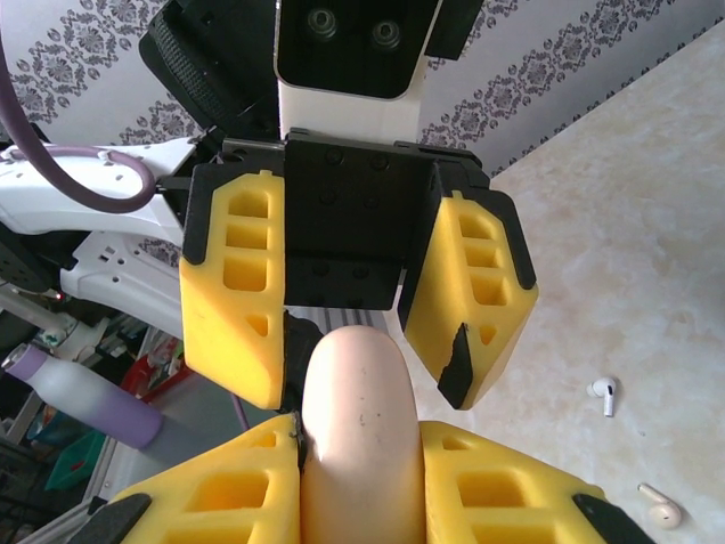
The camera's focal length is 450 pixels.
Q1. depth from camera for pixel (622,306)
Give it in cm. Just the number.
A1. 42.2

Q2. For this image, determine the depth of pixel (441,102). Give it in cm. Just the number.
A2. 68.7

Q3. Say the depth of pixel (202,253). Give it in cm. Just the number.
A3. 11.0

